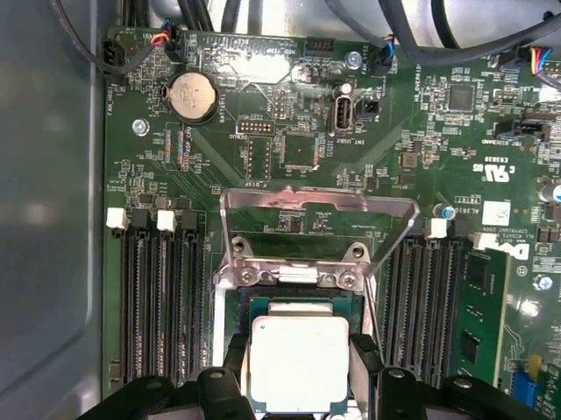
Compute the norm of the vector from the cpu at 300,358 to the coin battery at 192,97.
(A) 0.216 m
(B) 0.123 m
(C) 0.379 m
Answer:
B
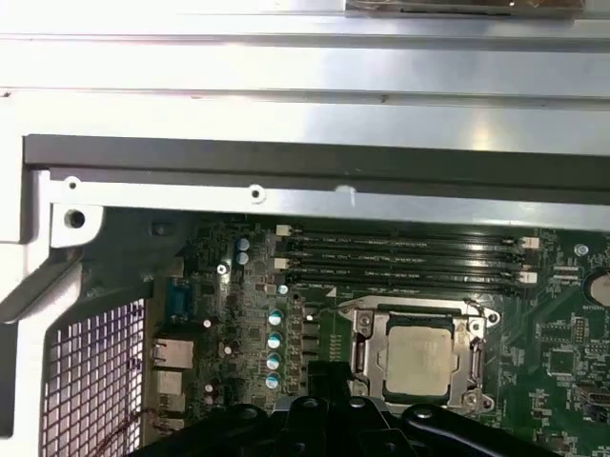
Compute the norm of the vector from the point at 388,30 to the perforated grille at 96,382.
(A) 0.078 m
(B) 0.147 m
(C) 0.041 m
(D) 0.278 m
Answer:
D
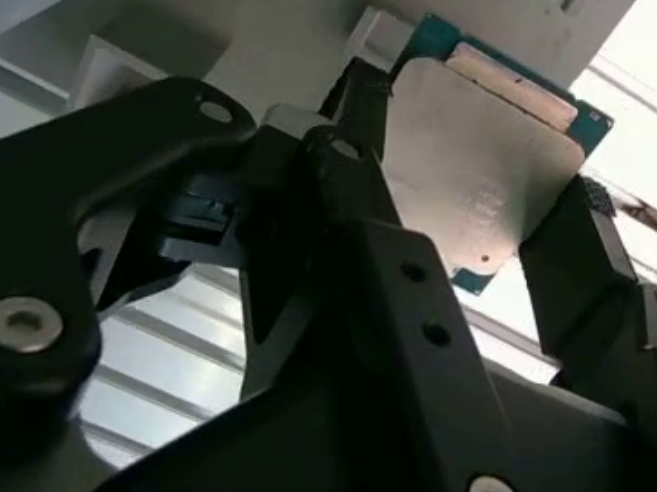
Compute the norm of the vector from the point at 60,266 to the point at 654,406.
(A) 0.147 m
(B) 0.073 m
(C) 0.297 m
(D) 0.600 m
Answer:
B
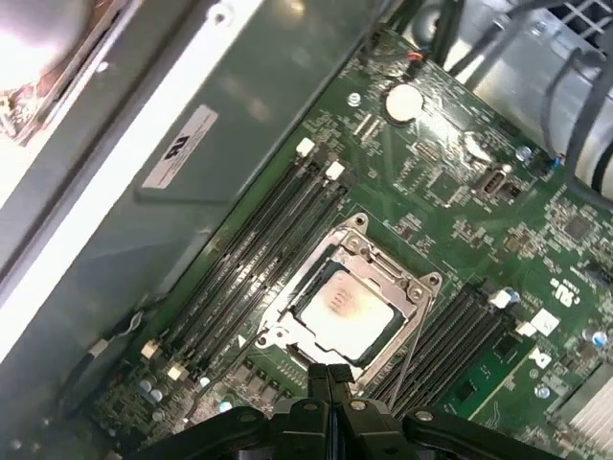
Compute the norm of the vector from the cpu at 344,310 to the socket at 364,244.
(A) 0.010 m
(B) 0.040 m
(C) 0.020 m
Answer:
B
